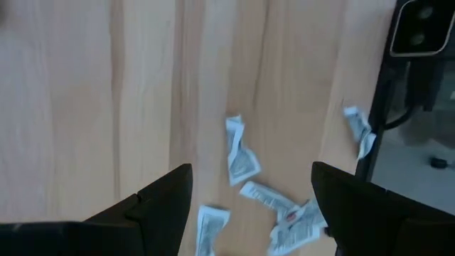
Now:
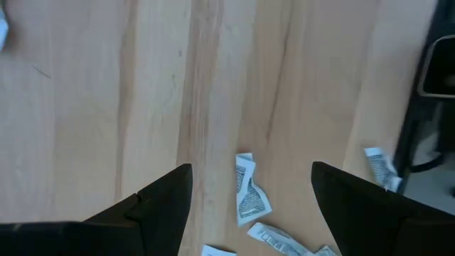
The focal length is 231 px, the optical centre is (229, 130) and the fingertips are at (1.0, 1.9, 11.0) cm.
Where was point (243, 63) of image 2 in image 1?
[229, 30]
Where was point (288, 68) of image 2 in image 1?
[271, 35]
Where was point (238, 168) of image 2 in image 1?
[228, 131]
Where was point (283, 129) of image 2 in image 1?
[268, 93]
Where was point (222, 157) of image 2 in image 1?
[213, 121]
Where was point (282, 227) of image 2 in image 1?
[271, 185]
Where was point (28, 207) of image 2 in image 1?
[31, 176]
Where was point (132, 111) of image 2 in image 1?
[125, 81]
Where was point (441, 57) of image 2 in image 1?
[410, 18]
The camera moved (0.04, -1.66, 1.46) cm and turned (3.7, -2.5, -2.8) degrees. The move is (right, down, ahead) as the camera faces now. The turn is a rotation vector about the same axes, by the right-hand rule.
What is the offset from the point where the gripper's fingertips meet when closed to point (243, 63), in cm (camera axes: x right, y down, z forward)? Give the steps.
Match in image 1: (229, 30)
Lens distortion: small
Corrected for the turn = (229, 30) rotated by (-3.7, 2.5, 2.8) degrees = (243, 47)
Disparity in y = 47 - 63 = -16 px
Pixels from centre = 47 - 130 = -83 px
Depth = (focal length · move down - pixels from centre · move ahead) / disparity = (231 · (-1.66) - (-83) · 1.46) / (-16) = (-383.46 - (-121.18)) / (-16) = -262.28 / (-16) = 16.4 cm
Right of the camera = (x - centre x) · depth / focal length = (243 - 229) · 16.4 / 231 = 1.0 cm
Down from the camera = (y - centre y) · depth / focal length = (63 - 130) · 16.4 / 231 = -4.8 cm
From the fingertips = (right, down, depth) - fingertips = (1.0, -4.8, 16.4) - (1.0, 1.9, 11.0) = (0.0, -6.7, 5.4) cm
Between the fingers? no
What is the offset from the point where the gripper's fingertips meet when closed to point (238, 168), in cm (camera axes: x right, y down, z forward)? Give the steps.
Match in image 1: (228, 131)
Lens distortion: small
Corrected for the turn = (228, 131) rotated by (-3.7, 2.5, 2.8) degrees = (238, 146)
Disparity in y = 146 - 168 = -22 px
Pixels from centre = 146 - 130 = 16 px
Depth = (focal length · move down - pixels from centre · move ahead) / disparity = (231 · (-1.66) - 16 · 1.46) / (-22) = (-383.46 - 23.36) / (-22) = -406.82 / (-22) = 18.5 cm
Right of the camera = (x - centre x) · depth / focal length = (238 - 229) · 18.5 / 231 = 0.7 cm
Down from the camera = (y - centre y) · depth / focal length = (168 - 130) · 18.5 / 231 = 3.0 cm
From the fingertips = (right, down, depth) - fingertips = (0.7, 3.0, 18.5) - (1.0, 1.9, 11.0) = (-0.3, 1.1, 7.5) cm
Between the fingers? no
